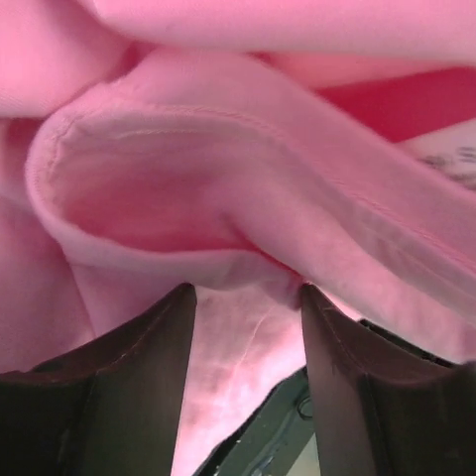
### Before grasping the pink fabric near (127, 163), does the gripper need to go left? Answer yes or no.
Yes.

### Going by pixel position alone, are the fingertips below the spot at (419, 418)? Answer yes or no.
No.

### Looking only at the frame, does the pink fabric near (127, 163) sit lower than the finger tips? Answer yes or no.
No.

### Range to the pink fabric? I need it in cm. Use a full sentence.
From where the picture was taken, the pink fabric is about 10.0 cm away.

